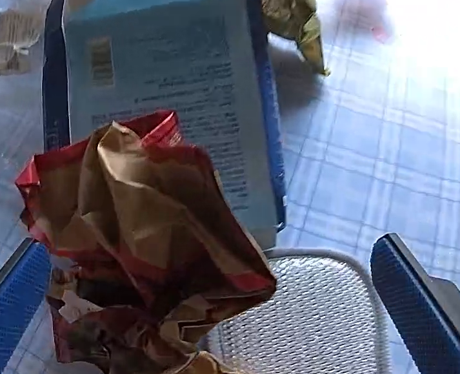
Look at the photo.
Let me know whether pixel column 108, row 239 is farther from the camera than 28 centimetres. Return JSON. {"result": false}
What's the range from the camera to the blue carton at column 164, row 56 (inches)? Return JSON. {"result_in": 8.4}
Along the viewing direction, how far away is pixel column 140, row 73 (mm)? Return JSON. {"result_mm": 215}
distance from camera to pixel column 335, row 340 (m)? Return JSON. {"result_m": 0.191}
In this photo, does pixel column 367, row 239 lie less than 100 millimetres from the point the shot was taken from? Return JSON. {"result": false}
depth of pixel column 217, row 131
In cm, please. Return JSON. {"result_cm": 21.1}
